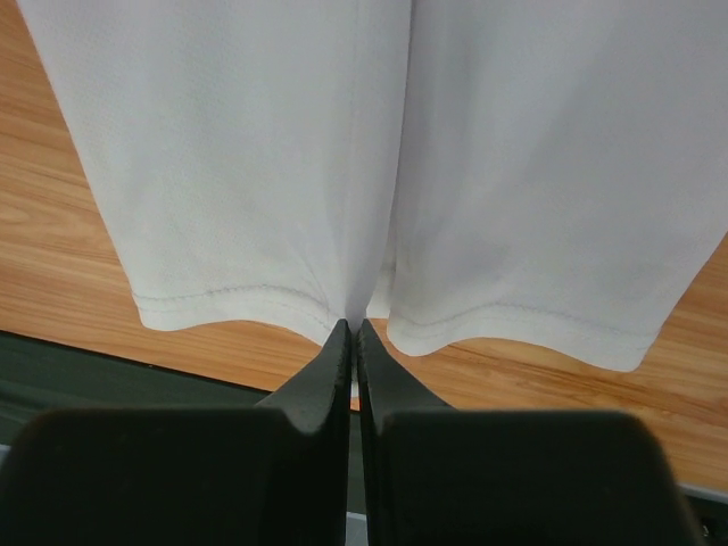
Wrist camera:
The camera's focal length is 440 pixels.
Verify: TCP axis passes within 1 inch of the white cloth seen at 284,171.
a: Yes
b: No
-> b
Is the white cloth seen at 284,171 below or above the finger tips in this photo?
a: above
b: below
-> a
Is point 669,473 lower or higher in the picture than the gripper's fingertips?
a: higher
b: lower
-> b
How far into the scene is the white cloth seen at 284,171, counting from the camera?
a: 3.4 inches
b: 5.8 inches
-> b
